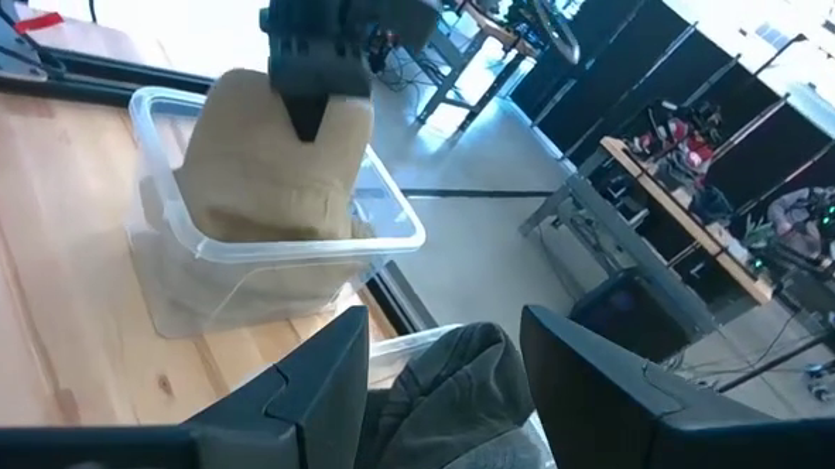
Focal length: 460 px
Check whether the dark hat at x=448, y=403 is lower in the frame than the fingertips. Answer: yes
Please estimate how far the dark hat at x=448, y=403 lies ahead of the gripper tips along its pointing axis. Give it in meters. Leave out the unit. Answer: 0.165
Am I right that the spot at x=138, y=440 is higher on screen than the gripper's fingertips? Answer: no
